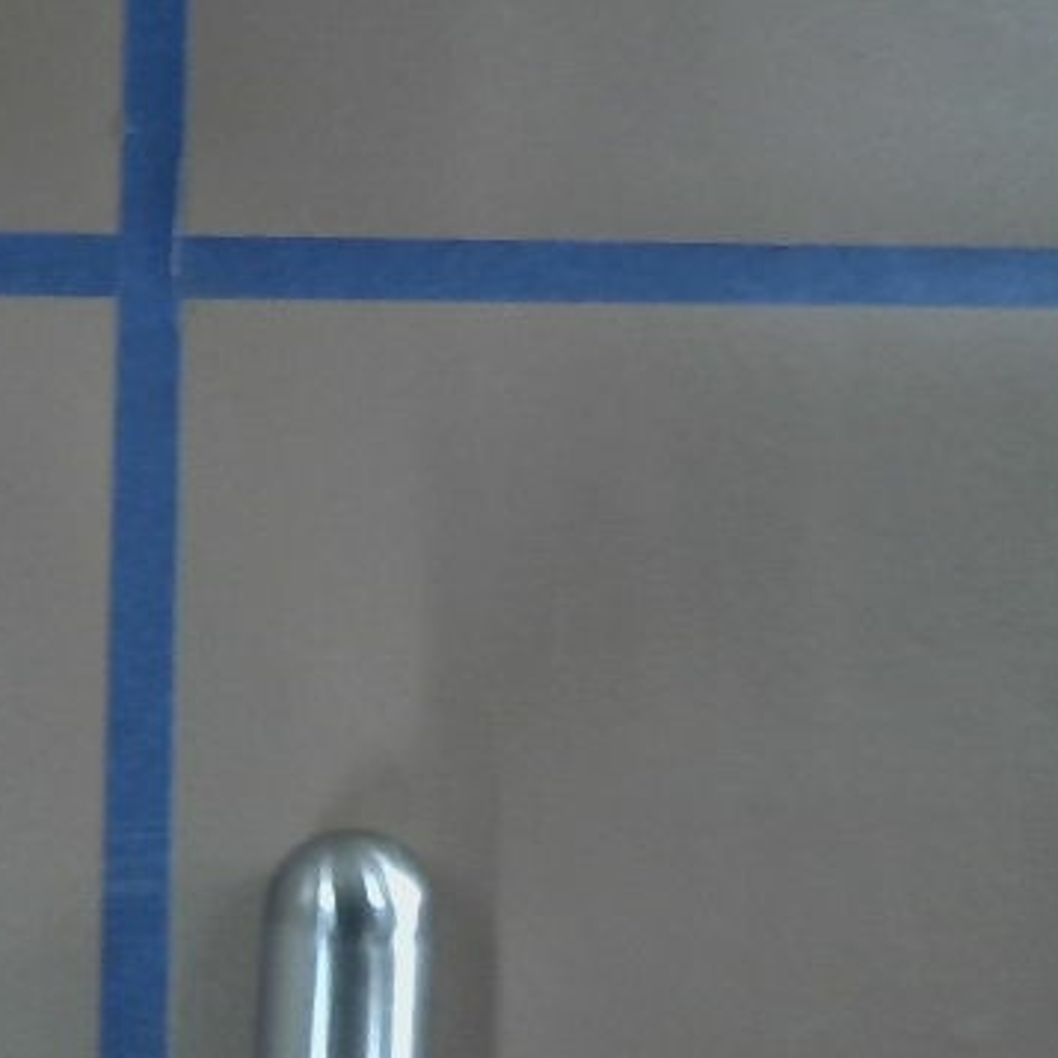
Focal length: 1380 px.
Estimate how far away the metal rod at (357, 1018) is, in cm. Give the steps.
True size ≈ 2.3 cm
Opposite edges: (261, 1013), (421, 1022)
Size in the image = sqrt((421 - 261)^2 + (1022 - 1013)^2) = 160 px
Distance = focal length * true size / size in the image = 1380 * 2.3 / 160 = 19.8 cm
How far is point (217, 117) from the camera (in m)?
0.213
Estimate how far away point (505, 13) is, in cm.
21.9
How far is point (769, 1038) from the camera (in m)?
0.207
